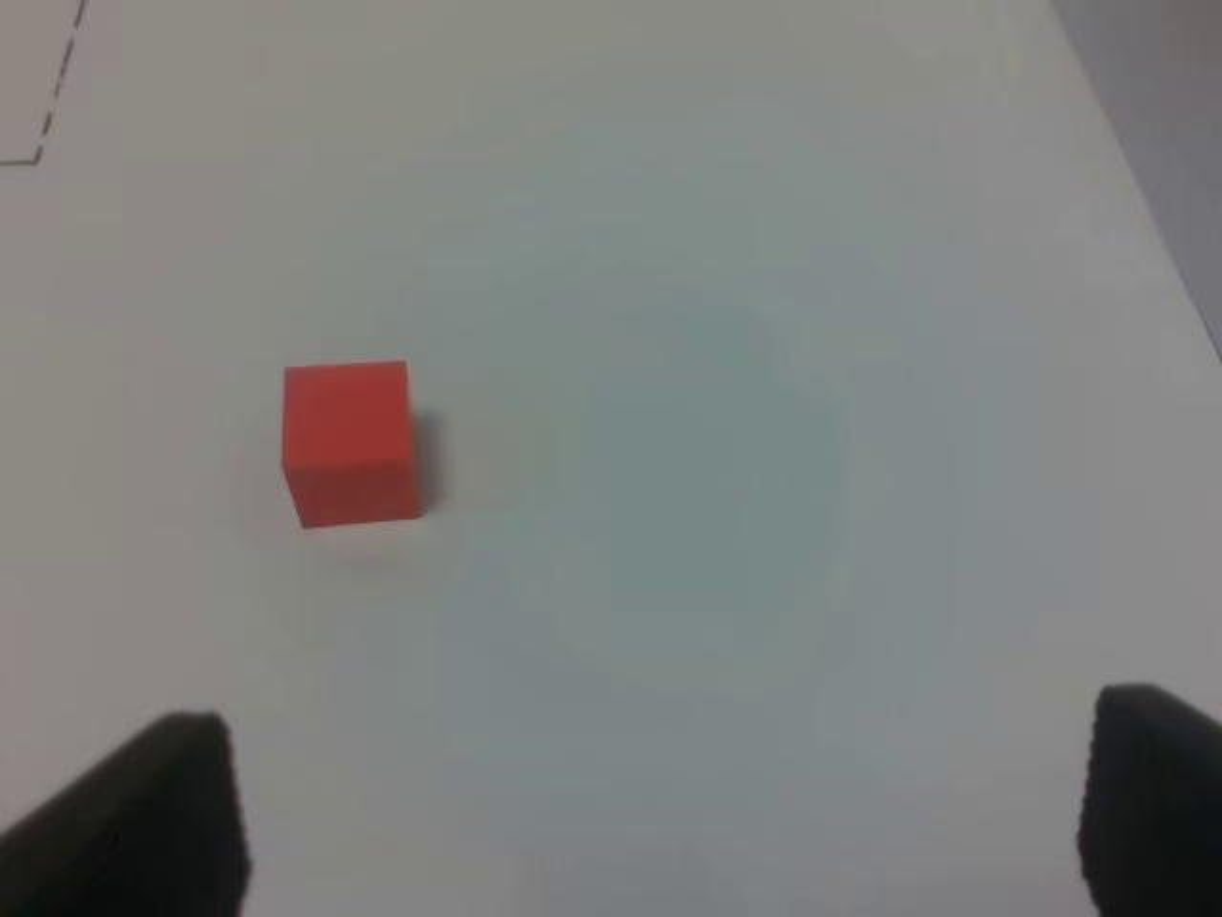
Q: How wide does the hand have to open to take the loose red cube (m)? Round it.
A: 0.04 meters
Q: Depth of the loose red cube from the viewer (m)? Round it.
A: 0.38 meters
